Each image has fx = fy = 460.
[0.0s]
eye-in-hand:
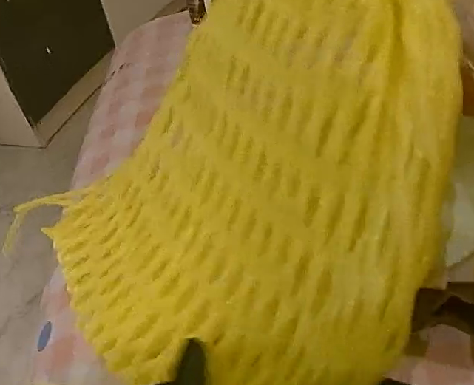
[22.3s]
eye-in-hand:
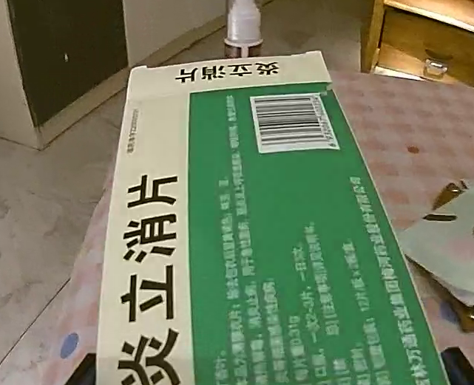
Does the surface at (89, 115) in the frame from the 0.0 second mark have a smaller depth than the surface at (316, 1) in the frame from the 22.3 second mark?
Yes.
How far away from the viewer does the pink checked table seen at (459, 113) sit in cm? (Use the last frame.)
Approximately 38.6 cm.
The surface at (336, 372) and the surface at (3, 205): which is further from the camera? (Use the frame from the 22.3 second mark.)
The surface at (3, 205).
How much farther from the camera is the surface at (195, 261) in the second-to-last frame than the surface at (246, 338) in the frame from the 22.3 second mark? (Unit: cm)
3.0 cm.
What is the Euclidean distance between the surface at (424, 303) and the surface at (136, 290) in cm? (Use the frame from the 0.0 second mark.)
Approximately 9.4 cm.
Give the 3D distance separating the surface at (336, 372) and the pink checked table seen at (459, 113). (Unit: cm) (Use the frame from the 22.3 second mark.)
Approximately 36.8 cm.
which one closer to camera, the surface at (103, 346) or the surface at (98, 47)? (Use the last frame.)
The surface at (103, 346).
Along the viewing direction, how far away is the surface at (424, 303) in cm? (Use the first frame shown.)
Approximately 13.9 cm.
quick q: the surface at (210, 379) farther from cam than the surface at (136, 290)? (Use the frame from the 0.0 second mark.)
No.
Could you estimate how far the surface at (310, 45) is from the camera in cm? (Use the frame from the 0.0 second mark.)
Approximately 9.6 cm.
